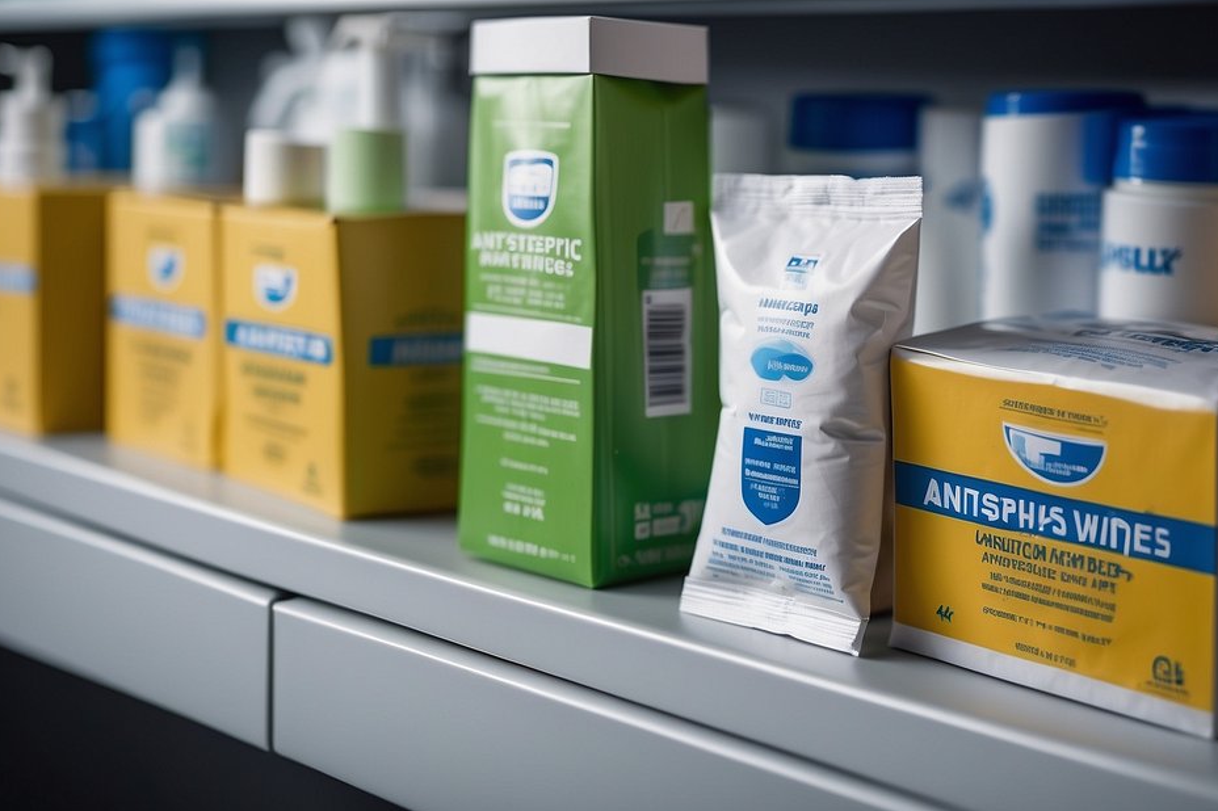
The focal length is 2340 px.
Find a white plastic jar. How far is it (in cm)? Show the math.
Location: (1045, 198)
Edge pixels: (1025, 314), (1063, 91)
Span in pixels = √((1063 − 1025)² + (314 − 91)²) = 226 px
Physical span ≈ 9.1 cm
Depth = focal length × physical span ÷ span in pixels = 2340 × 9.1 ÷ 226 = 94.2 cm
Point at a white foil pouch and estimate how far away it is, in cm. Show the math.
Location: (805, 400)
Edge pixels: (786, 634), (824, 180)
Span in pixels = √((824 − 786)² + (634 − 180)²) = 456 px
Physical span ≈ 16.2 cm
Depth = focal length × physical span ÷ span in pixels = 2340 × 16.2 ÷ 456 = 83.1 cm
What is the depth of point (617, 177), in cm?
88.0
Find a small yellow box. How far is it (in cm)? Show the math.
Location: (341, 356)
Edge pixels: (319, 211), (364, 515)
Span in pixels = √((364 − 319)² + (515 − 211)²) = 307 px
Physical span ≈ 13.1 cm
Depth = focal length × physical span ÷ span in pixels = 2340 × 13.1 ÷ 307 = 99.9 cm
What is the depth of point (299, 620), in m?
0.95
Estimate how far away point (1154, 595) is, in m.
0.76
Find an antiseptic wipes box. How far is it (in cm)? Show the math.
Location: (588, 299)
Edge pixels: (584, 582), (588, 17)
Span in pixels = √((588 − 584)² + (582 − 17)²) = 565 px
Physical span ≈ 21.6 cm
Depth = focal length × physical span ÷ span in pixels = 2340 × 21.6 ÷ 565 = 89.5 cm
